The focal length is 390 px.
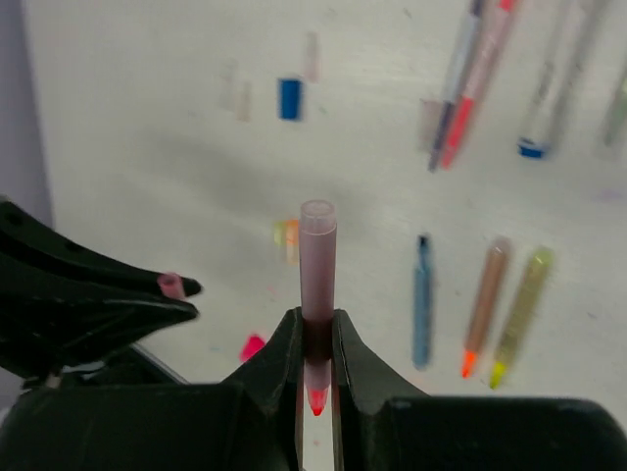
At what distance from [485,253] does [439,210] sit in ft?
0.137

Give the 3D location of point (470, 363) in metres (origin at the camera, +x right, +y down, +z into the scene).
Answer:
(0.107, 0.087, 0.274)

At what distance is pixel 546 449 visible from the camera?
0.100 feet

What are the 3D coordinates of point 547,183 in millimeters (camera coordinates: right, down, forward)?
(134, -34, 226)

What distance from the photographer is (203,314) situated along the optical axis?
454 millimetres

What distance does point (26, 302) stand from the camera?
0.195m

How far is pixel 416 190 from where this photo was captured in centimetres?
27.2

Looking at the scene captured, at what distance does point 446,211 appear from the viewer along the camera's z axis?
0.867ft

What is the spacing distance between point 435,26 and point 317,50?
0.294 feet

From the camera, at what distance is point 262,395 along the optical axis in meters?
0.072

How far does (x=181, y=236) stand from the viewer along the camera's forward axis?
1.449 feet

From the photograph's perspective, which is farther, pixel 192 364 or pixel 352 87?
pixel 192 364

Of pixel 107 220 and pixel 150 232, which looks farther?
pixel 107 220

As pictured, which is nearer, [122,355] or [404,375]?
[404,375]

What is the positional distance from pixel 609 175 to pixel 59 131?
0.646 metres

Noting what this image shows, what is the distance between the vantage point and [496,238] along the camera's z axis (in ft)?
0.820

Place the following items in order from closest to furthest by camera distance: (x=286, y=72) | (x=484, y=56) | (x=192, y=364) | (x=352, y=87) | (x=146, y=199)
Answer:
1. (x=484, y=56)
2. (x=352, y=87)
3. (x=286, y=72)
4. (x=146, y=199)
5. (x=192, y=364)

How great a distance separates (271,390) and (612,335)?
0.238 metres

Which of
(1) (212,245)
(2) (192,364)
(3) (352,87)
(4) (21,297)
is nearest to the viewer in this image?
(4) (21,297)

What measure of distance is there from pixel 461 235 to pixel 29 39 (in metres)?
0.634

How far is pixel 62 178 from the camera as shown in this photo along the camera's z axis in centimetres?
57.8

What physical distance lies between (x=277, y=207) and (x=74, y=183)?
1.273 ft

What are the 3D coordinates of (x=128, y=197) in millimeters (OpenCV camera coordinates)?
(-244, -56, 485)
